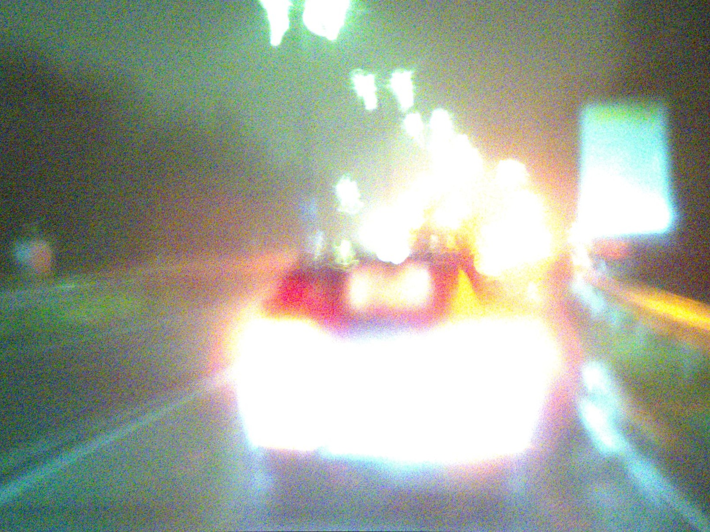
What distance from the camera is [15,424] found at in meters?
13.0

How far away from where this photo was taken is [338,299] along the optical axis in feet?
26.7

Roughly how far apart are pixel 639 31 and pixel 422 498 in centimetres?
3312

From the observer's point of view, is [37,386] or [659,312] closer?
[37,386]

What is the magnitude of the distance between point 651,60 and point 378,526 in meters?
33.1

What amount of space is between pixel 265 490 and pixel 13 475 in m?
2.73

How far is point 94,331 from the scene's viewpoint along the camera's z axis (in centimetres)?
2613

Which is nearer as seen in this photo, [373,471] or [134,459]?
[373,471]

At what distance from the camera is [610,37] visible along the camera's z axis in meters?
39.7

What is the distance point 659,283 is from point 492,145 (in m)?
5.65

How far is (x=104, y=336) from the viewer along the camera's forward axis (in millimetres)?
26104

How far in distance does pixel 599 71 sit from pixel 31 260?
27.1 meters

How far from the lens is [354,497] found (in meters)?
7.98

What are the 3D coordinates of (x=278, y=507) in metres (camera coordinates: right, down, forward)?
(-0.41, 1.28, 8.10)

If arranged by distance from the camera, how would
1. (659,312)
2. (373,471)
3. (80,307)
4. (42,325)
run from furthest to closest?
(659,312)
(80,307)
(42,325)
(373,471)

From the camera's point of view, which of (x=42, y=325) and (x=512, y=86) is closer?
(x=42, y=325)

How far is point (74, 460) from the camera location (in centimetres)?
1056

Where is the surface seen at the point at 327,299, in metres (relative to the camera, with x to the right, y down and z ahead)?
(-0.15, 0.18, 8.22)

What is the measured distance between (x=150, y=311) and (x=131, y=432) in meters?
19.3

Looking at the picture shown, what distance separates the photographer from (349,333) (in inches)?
318

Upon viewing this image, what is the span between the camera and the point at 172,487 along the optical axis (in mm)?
9636

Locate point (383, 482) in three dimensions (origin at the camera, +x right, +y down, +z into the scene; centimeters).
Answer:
(15, 113, 801)

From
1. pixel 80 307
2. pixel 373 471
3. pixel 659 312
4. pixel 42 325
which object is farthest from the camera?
pixel 659 312
